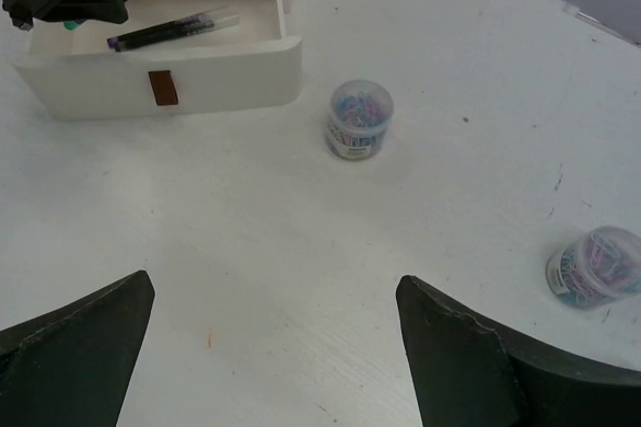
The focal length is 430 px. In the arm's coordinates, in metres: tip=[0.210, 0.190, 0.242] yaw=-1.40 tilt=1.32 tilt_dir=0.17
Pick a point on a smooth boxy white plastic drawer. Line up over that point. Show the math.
Smooth boxy white plastic drawer: pixel (243, 66)
Going straight down, the gripper lands at: (283, 371)
Error right in the image: about -0.041 m
Error up in the image: about 0.266 m
Image right, in the arm's axes = (cos(yaw), sin(yaw)) = (cos(-1.40), sin(-1.40)) = (0.170, -0.985)
Image up, in the arm's axes = (-sin(yaw), cos(yaw)) = (0.985, 0.170)
Move = error right * image right + error up * image up = -0.041 * (0.170, -0.985) + 0.266 * (0.985, 0.170) = (0.255, 0.086) m
Target = tip + move = (0.210, 0.190) + (0.255, 0.086) = (0.465, 0.276) m
Length of the move = sqrt(0.255^2 + 0.086^2) = 0.269 m
Lined up to begin with (within 0.02 m)? 0.269 >= 0.02, so no
